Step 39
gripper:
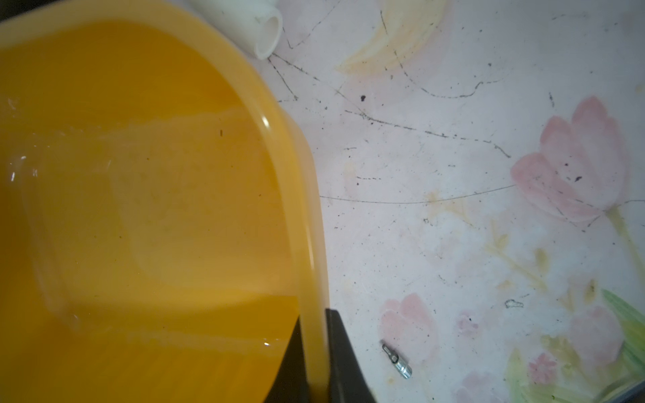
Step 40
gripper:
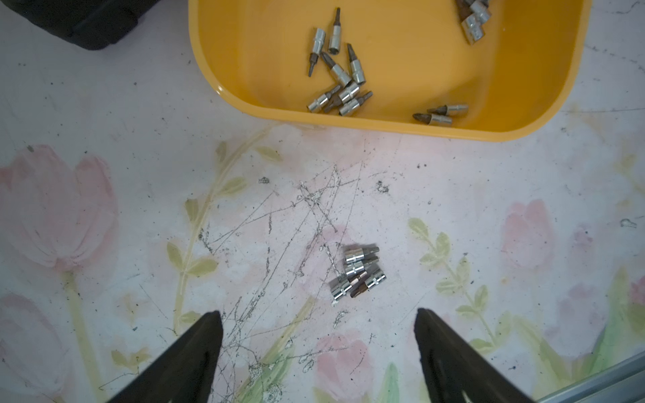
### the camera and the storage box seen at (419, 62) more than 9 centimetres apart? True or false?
True.

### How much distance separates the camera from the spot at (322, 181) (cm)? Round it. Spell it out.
Twenty-one centimetres.

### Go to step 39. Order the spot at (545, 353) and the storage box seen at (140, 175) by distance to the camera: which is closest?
The storage box seen at (140, 175).

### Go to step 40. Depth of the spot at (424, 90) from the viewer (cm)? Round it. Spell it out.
Twenty centimetres.

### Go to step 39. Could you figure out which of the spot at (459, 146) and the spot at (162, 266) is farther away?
The spot at (459, 146).

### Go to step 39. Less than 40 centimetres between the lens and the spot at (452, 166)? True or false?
True.

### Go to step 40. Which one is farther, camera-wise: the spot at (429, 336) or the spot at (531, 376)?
The spot at (531, 376).

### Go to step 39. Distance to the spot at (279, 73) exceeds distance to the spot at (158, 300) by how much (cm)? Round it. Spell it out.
Five centimetres.

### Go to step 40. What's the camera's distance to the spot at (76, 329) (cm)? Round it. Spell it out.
Twenty-two centimetres.

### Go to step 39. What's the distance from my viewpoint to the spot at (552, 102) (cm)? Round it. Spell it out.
Twenty centimetres.

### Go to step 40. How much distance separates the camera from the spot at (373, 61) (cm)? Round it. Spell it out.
Twenty centimetres.

